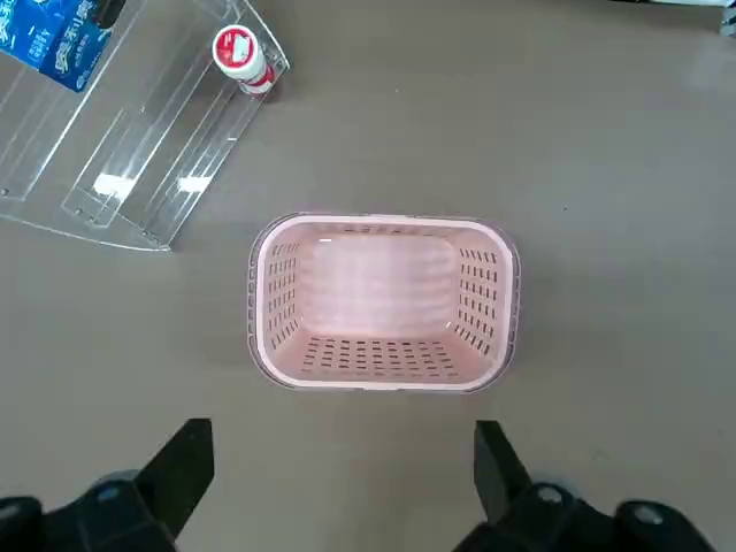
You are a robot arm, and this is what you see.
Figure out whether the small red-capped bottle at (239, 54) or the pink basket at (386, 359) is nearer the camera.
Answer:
the small red-capped bottle
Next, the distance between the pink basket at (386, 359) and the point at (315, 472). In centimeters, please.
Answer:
24.7 cm
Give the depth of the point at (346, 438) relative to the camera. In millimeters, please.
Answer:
694 mm
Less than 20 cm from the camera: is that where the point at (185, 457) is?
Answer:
yes
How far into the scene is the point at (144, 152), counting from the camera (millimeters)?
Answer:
627 mm
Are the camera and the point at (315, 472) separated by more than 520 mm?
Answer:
yes
